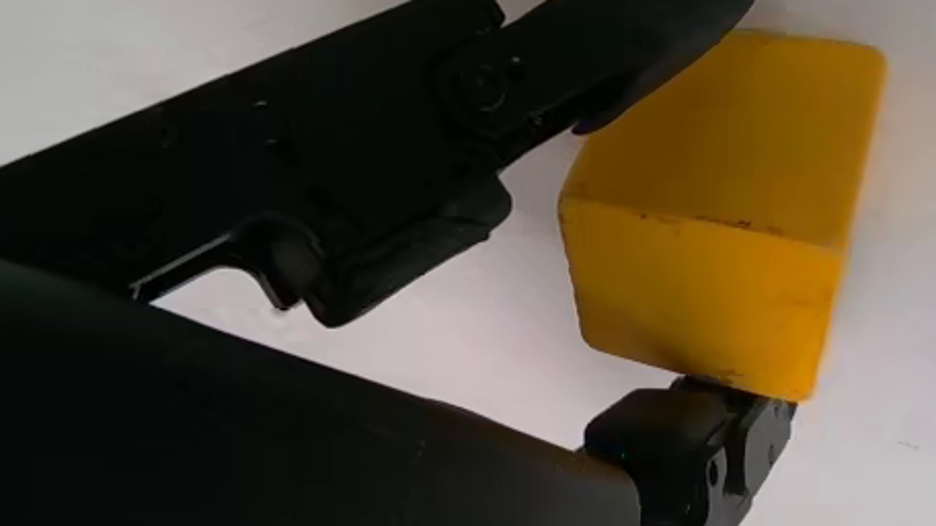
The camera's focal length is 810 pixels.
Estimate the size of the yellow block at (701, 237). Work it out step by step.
True span ≈ 6.2 cm
Opposite edges: (673, 371), (744, 33)
Span in the image = √((744 − 673)² + (371 − 33)²) = 345 px
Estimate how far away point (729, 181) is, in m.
0.128
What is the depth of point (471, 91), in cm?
8.9
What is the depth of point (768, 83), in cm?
13.9
